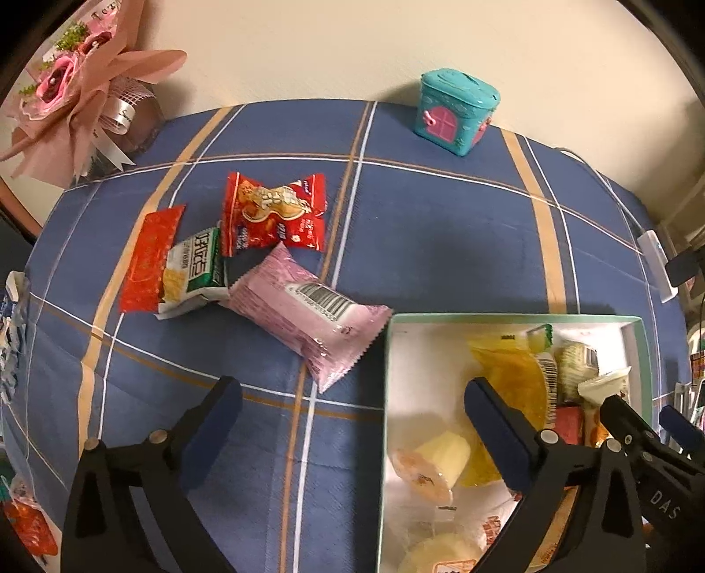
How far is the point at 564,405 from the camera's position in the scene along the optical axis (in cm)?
14.5

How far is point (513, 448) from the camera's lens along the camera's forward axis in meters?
0.066

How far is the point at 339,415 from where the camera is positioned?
6.61 inches

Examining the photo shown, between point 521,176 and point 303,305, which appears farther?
point 521,176

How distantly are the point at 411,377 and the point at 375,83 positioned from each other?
370mm

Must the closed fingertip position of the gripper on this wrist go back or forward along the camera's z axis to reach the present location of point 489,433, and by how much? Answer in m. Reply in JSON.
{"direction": "back", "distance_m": 0.048}

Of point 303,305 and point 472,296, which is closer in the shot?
point 303,305

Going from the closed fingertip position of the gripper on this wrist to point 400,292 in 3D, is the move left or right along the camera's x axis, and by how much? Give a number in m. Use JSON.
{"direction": "right", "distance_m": 0.036}

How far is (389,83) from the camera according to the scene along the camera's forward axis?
0.920 feet

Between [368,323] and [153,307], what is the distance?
0.183 meters

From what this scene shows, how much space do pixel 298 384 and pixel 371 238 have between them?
12.5 centimetres

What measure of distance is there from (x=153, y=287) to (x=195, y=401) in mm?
106

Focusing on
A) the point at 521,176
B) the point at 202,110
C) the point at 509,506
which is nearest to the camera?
the point at 509,506

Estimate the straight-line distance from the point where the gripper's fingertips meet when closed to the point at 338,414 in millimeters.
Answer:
55

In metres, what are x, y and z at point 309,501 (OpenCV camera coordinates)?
(-0.028, 0.134, 0.145)

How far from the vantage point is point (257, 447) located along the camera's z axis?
15.8 centimetres

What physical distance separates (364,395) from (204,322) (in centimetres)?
13.2

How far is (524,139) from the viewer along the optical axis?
0.295 m

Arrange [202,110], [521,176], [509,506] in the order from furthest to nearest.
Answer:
[202,110], [521,176], [509,506]

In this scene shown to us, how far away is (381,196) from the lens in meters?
0.231

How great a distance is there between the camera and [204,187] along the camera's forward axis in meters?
0.241

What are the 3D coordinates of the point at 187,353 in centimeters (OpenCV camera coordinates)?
(-12.7, 4.0, 18.0)

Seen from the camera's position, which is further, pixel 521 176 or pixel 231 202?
pixel 521 176

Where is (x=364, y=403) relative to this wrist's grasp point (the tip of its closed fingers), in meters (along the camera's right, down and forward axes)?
(0.009, 0.032, 0.040)

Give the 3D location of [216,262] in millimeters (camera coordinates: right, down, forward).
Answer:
(-102, -31, 186)

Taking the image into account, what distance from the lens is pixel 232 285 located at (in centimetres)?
18.4

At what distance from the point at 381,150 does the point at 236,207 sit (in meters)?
0.166
